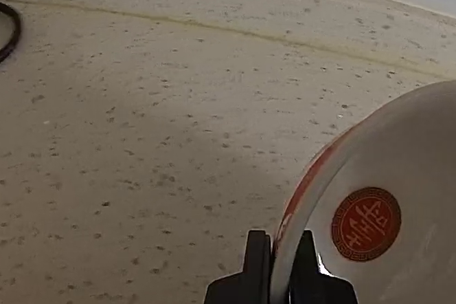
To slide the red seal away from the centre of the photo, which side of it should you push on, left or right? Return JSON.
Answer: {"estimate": "left"}
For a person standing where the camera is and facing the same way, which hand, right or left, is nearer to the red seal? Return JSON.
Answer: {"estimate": "right"}
